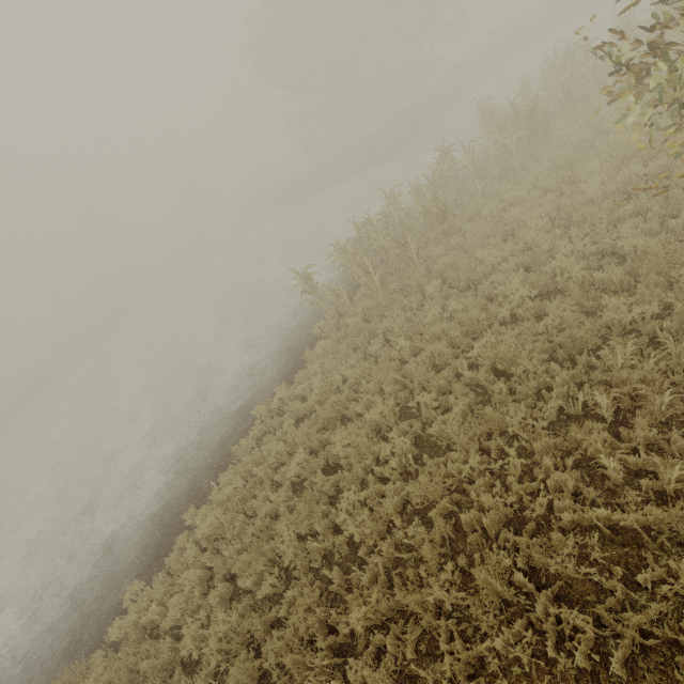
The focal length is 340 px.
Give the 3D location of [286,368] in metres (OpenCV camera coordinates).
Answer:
(-1.79, 0.85, 11.12)

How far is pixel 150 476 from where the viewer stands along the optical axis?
439 inches

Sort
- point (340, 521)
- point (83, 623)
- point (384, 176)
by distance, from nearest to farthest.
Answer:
point (340, 521) → point (83, 623) → point (384, 176)

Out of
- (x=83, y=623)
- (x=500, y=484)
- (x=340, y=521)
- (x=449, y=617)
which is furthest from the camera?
(x=83, y=623)

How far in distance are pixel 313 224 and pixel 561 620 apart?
22.3 meters

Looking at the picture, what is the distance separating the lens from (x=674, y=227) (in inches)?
254

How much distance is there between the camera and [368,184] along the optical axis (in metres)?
22.5

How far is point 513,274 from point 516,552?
214 inches

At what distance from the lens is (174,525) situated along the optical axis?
8.59m

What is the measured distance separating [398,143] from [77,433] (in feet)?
93.3

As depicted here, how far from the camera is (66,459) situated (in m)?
17.0

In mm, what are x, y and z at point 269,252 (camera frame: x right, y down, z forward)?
(-5059, -6258, 23984)

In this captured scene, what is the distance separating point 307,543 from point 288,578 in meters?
0.86

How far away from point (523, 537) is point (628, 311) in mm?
4207

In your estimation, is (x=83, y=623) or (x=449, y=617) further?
(x=83, y=623)

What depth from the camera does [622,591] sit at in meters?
3.73

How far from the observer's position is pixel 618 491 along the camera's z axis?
436 cm

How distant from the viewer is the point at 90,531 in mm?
10766

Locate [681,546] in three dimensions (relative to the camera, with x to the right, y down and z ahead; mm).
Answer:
(3709, 2237, 3738)

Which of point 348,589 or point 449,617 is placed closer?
point 449,617
